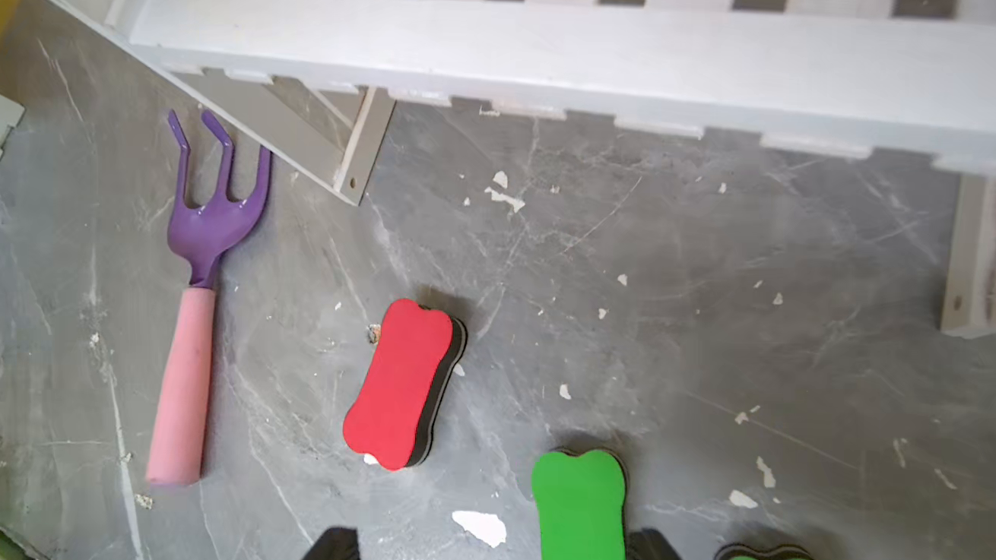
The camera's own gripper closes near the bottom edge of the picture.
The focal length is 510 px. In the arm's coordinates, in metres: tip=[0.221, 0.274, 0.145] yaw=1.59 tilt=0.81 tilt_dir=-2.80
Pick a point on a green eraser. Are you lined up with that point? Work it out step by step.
Green eraser: at (575, 481)
Going straight down, the gripper lands at: (581, 490)
Offset right in the image ≈ -0.002 m
Offset up in the image ≈ 0.004 m
Image right, in the arm's axes = (cos(yaw), sin(yaw)) = (cos(1.59), sin(1.59)) = (-0.019, 1.000)
Image up, in the arm's axes = (-sin(yaw), cos(yaw)) = (-1.000, -0.019)
Move = offset right × image right + offset up × image up = -0.002 × (-0.019, 1.000) + 0.004 × (-1.000, -0.019) = (-0.004, -0.002) m
Goal = tip + move = (0.221, 0.274) + (-0.004, -0.002) = (0.217, 0.272) m
Length of the move = √((-0.004)² + (-0.002)²) = 0.004 m
Lined up (within 0.02 m)? 0.004 < 0.02, so yes
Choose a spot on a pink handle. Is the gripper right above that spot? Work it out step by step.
Pink handle: at (175, 459)
Going straight down, the gripper lands at: (581, 490)
Offset right in the image ≈ -0.214 m
Offset up in the image ≈ 0.008 m
Image right, in the arm's axes = (cos(yaw), sin(yaw)) = (cos(1.59), sin(1.59)) = (-0.019, 1.000)
Image up, in the arm's axes = (-sin(yaw), cos(yaw)) = (-1.000, -0.019)
Move = offset right × image right + offset up × image up = -0.214 × (-0.019, 1.000) + 0.008 × (-1.000, -0.019) = (-0.004, -0.214) m
Goal = tip + move = (0.221, 0.274) + (-0.004, -0.214) = (0.217, 0.060) m
Length of the move = √((-0.004)² + (-0.214)²) = 0.214 m
Lined up (within 0.02 m)? 0.214 ≥ 0.02, so no
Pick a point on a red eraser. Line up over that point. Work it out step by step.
Red eraser: at (423, 339)
Going straight down, the gripper lands at: (581, 490)
Offset right in the image ≈ -0.071 m
Offset up in the image ≈ 0.060 m
Image right, in the arm's axes = (cos(yaw), sin(yaw)) = (cos(1.59), sin(1.59)) = (-0.019, 1.000)
Image up, in the arm's axes = (-sin(yaw), cos(yaw)) = (-1.000, -0.019)
Move = offset right × image right + offset up × image up = -0.071 × (-0.019, 1.000) + 0.060 × (-1.000, -0.019) = (-0.059, -0.072) m
Goal = tip + move = (0.221, 0.274) + (-0.059, -0.072) = (0.162, 0.202) m
Length of the move = √((-0.059)² + (-0.072)²) = 0.093 m
Already lined up (within 0.02 m)? 0.093 ≥ 0.02, so no
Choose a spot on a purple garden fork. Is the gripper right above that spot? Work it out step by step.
Purple garden fork: at (205, 231)
Going straight down, the gripper lands at: (581, 490)
Offset right in the image ≈ -0.228 m
Offset up in the image ≈ 0.133 m
Image right, in the arm's axes = (cos(yaw), sin(yaw)) = (cos(1.59), sin(1.59)) = (-0.019, 1.000)
Image up, in the arm's axes = (-sin(yaw), cos(yaw)) = (-1.000, -0.019)
Move = offset right × image right + offset up × image up = -0.228 × (-0.019, 1.000) + 0.133 × (-1.000, -0.019) = (-0.129, -0.231) m
Goal = tip + move = (0.221, 0.274) + (-0.129, -0.231) = (0.092, 0.043) m
Length of the move = √((-0.129)² + (-0.231)²) = 0.265 m
Lined up (within 0.02 m)? 0.265 ≥ 0.02, so no
